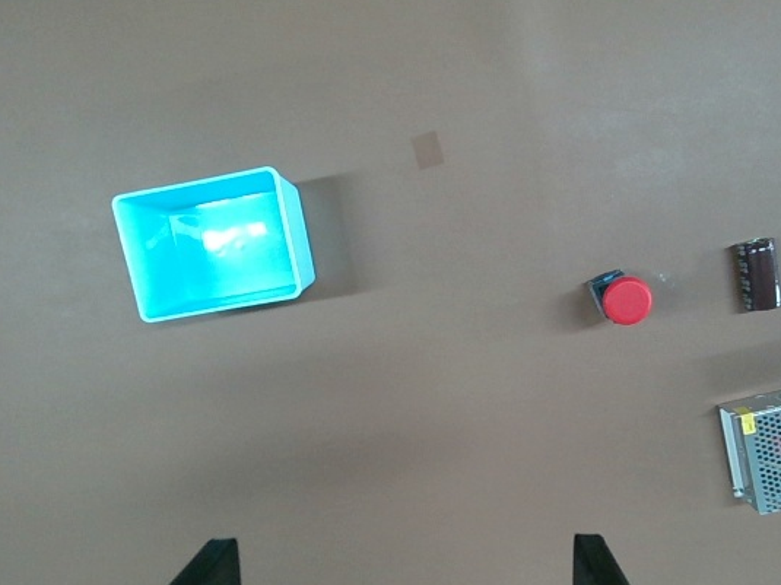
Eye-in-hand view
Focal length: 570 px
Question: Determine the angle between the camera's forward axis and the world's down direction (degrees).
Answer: 10°.

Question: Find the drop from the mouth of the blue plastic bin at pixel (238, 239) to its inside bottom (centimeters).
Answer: 6.7 cm.

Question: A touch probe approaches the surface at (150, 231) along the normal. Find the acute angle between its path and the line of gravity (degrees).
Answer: 85°.

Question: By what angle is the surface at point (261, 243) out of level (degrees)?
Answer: 1°.

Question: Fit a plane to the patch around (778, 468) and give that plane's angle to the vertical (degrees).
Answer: 90°.

